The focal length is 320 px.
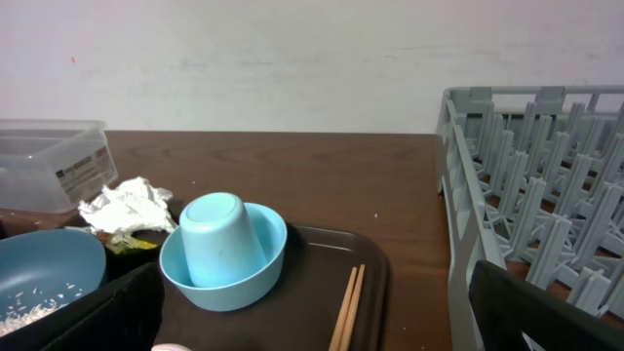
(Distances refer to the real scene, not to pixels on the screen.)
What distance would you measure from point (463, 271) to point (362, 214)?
0.561 feet

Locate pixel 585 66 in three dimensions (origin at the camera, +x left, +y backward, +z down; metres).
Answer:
(-0.427, -0.484, -0.166)

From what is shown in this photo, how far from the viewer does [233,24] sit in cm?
56.9

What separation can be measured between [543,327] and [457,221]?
0.230 meters

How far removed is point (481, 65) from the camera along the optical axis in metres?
0.516

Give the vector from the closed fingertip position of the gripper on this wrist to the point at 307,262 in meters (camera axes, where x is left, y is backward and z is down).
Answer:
(0.001, -0.237, 0.058)

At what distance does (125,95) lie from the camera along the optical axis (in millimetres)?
695

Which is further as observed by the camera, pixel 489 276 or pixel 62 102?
pixel 62 102

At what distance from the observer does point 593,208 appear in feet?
0.868

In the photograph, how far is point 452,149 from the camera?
35.6 cm

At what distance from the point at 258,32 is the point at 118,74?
0.337 meters

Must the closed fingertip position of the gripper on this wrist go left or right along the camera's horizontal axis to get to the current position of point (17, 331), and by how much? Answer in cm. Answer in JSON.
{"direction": "left", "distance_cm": 5.5}

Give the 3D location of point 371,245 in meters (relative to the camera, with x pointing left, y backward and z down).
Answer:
(-0.067, -0.339, 0.076)

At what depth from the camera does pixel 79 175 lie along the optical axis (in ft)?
1.502

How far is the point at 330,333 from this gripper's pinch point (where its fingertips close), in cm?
19.4

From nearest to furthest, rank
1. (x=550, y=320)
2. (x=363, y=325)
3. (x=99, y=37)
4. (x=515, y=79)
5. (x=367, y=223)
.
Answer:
(x=550, y=320) < (x=363, y=325) < (x=367, y=223) < (x=515, y=79) < (x=99, y=37)

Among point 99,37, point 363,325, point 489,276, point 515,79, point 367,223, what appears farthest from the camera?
point 99,37

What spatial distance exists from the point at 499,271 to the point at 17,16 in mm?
942

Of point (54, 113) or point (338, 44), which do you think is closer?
point (338, 44)

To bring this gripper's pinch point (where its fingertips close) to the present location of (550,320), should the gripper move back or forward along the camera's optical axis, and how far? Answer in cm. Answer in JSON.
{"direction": "back", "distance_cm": 3.1}

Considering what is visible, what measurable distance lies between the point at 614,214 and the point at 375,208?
0.809 feet

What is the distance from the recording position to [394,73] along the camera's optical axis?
0.553 meters

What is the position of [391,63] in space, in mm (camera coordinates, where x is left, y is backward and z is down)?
(-142, -546, -191)

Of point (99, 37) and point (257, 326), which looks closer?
point (257, 326)

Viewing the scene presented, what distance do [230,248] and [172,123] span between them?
53.1cm

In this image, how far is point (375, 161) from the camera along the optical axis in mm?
520

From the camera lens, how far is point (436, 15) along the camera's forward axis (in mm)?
495
